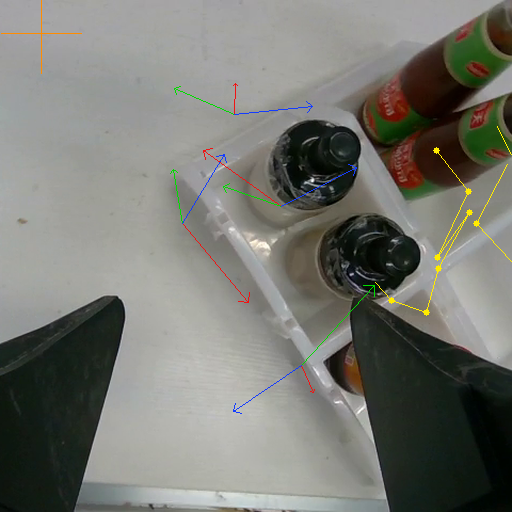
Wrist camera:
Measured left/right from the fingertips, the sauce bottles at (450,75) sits 14 centimetres to the right.
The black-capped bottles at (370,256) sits 14 centimetres from the gripper's fingertips.
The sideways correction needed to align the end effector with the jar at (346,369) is 8 centimetres to the right.
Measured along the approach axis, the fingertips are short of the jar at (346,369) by 6 centimetres.
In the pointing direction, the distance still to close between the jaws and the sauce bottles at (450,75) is 19 centimetres.
